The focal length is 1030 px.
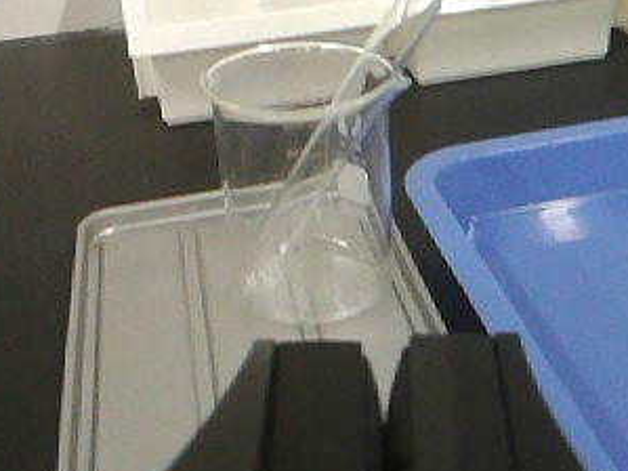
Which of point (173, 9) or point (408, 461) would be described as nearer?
point (408, 461)

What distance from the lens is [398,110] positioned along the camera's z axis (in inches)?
24.02

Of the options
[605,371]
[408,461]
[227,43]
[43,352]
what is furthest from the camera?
[227,43]

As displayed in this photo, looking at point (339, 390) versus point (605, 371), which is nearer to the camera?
point (339, 390)

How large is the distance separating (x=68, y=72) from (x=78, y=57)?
0.090 ft

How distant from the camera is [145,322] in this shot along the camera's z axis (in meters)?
0.439

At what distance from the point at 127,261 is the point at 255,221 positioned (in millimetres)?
94

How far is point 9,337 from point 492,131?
0.918 feet

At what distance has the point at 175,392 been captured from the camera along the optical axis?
1.304 feet

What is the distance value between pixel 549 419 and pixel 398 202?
411 mm

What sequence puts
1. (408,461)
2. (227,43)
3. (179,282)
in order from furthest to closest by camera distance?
(227,43) → (179,282) → (408,461)

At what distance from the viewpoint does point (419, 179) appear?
467 mm

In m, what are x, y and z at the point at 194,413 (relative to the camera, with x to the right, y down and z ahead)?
(-0.043, 0.064, 0.385)

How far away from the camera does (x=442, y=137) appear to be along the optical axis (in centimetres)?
57.1

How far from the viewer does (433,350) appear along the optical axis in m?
0.111

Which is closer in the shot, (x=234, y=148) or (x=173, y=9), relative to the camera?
(x=234, y=148)

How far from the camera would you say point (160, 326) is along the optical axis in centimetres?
43.5

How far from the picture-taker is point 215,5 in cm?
78.2

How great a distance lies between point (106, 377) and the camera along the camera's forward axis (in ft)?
1.343

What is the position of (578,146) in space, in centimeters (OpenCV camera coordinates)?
(12.7, -4.3, 48.6)

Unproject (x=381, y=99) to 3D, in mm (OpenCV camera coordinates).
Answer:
(25, -52, 389)

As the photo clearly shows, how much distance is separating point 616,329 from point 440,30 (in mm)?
267

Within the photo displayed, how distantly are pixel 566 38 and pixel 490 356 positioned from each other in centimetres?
55.8
